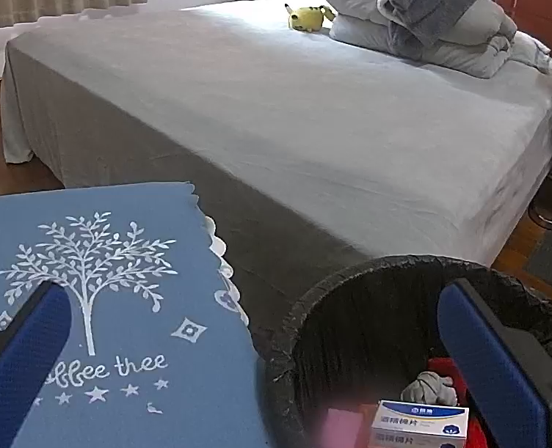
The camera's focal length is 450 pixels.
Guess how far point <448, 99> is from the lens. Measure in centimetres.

Its depth is about 117.7 centimetres.

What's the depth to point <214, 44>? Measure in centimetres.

142.9 centimetres or so.

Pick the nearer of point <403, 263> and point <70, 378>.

That's point <70, 378>.

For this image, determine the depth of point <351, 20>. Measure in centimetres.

Roughly 165.3 centimetres.

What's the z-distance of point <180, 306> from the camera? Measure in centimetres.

Somewhere near 43.8 centimetres.

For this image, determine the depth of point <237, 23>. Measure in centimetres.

It's about 174.8 centimetres away.

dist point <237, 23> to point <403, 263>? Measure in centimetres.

Somewhere around 156.3 centimetres.

